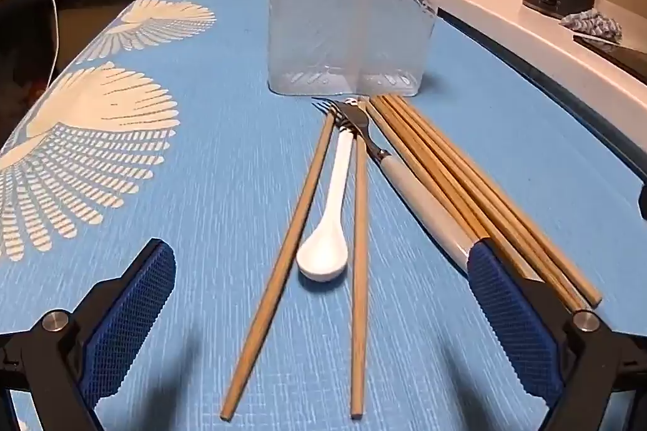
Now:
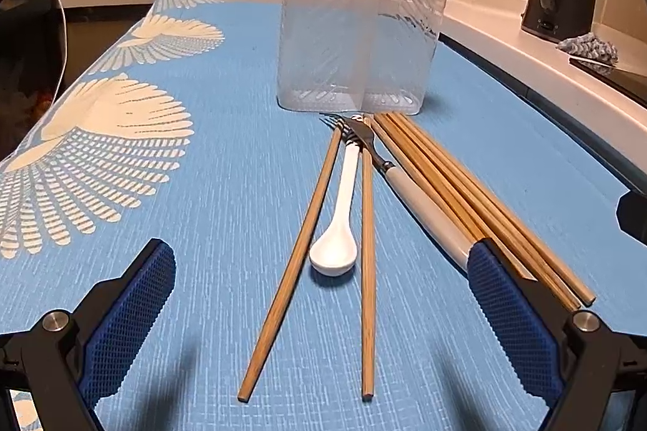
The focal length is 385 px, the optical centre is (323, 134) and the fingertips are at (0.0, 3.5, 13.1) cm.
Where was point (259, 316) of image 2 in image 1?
[244, 325]
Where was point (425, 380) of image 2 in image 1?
[419, 395]
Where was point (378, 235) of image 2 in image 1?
[371, 233]
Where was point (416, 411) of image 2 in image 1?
[408, 430]
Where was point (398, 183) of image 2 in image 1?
[395, 174]
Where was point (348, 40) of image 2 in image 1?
[341, 18]
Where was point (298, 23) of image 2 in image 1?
[288, 2]
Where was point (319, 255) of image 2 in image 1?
[307, 259]
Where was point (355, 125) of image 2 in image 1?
[349, 110]
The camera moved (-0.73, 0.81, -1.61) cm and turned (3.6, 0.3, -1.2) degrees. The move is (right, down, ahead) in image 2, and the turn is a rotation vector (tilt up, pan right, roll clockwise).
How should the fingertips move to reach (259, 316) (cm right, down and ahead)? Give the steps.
Same point in image 1: (244, 325)
Lens distortion: too large to triangulate
Depth by eye ≈ 15.2 cm
Right of the camera ≈ -2.8 cm
Down from the camera ≈ 7.9 cm
From the fingertips = (right, down, depth) - fingertips = (-2.8, 7.9, 15.2) - (0.0, 3.5, 13.1) = (-2.8, 4.4, 2.1) cm
Between the fingers? no
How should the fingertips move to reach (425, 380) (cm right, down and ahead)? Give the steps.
Same point in image 1: (419, 395)
Lens distortion: too large to triangulate
Depth by eye ≈ 12.8 cm
Right of the camera ≈ 4.1 cm
Down from the camera ≈ 9.9 cm
From the fingertips = (right, down, depth) - fingertips = (4.1, 9.9, 12.8) - (0.0, 3.5, 13.1) = (4.1, 6.4, -0.3) cm
Between the fingers? no
